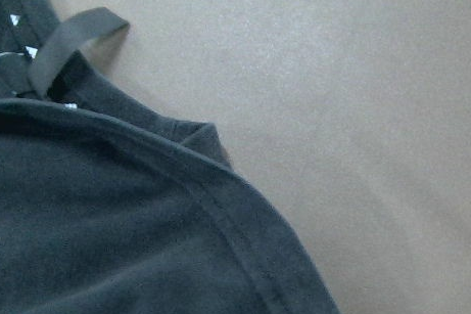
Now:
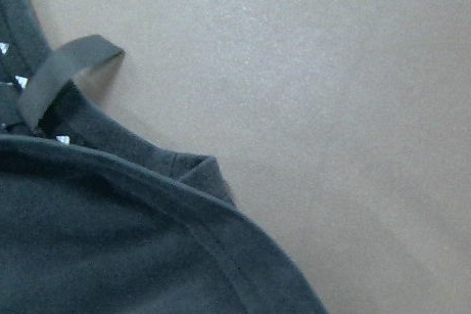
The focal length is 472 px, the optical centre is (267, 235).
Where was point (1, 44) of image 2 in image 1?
[12, 16]
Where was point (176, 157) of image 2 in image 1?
[177, 124]
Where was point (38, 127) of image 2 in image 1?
[47, 95]
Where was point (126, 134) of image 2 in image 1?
[130, 102]
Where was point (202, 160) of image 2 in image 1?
[202, 126]
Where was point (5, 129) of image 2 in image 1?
[16, 96]
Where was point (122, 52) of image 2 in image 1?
[127, 24]
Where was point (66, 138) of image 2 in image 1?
[74, 105]
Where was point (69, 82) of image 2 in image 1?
[77, 52]
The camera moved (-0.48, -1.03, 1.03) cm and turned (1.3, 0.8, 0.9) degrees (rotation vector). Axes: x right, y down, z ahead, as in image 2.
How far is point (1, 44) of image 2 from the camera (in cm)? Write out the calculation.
Match in image 1: (12, 16)
Lens distortion: small
With the camera's turn undone = (12, 16) rotated by (-1.3, -0.8, -0.9) degrees = (3, 31)
Disparity in y = 31 - 44 = -13 px
Pixels from centre = 31 - 235 = -204 px
Depth = (focal length * move down - pixels from centre * move ahead) / disparity = (472 * (-1.03) - (-204) * 1.03) / (-13) = (-486.16 - (-210.12)) / (-13) = -276.04 / (-13) = 21.2 cm
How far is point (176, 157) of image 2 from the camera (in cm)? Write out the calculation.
Match in image 1: (177, 124)
Lens distortion: small
With the camera's turn undone = (177, 124) rotated by (-1.3, -0.8, -0.9) degrees = (169, 136)
Disparity in y = 136 - 157 = -21 px
Pixels from centre = 136 - 235 = -99 px
Depth = (focal length * move down - pixels from centre * move ahead) / disparity = (472 * (-1.03) - (-99) * 1.03) / (-21) = (-486.16 - (-101.97)) / (-21) = -384.19 / (-21) = 18.3 cm
